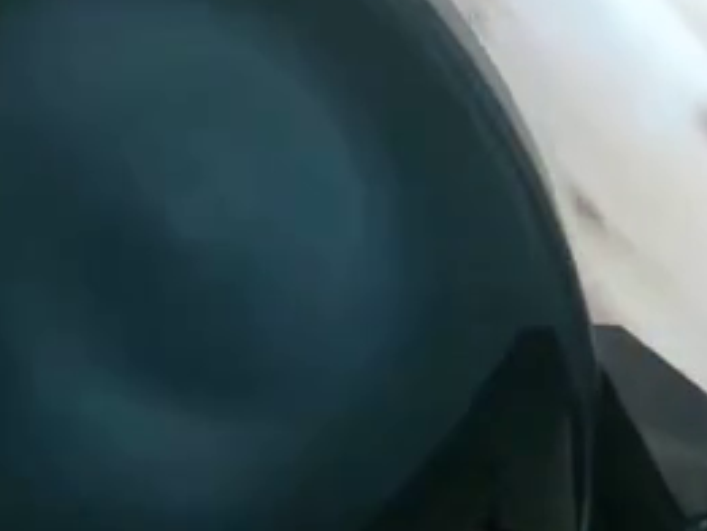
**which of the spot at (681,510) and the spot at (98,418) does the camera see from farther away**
Given the spot at (681,510) and the spot at (98,418), the farther one from the lens is the spot at (98,418).

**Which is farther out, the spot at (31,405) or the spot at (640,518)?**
Of the spot at (31,405) and the spot at (640,518), the one with the larger depth is the spot at (31,405).

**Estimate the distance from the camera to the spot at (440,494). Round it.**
Measured from the camera, the spot at (440,494) is 7 cm away.

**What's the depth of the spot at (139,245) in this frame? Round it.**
Along the camera's viewing axis, the spot at (139,245) is 15 cm out.

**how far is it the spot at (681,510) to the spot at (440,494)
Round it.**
The distance from the spot at (681,510) to the spot at (440,494) is 2 cm.

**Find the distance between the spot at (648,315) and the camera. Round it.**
The camera sees the spot at (648,315) at a depth of 33 cm.

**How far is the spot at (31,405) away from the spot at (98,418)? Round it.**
Between the spot at (31,405) and the spot at (98,418), the distance is 1 cm.

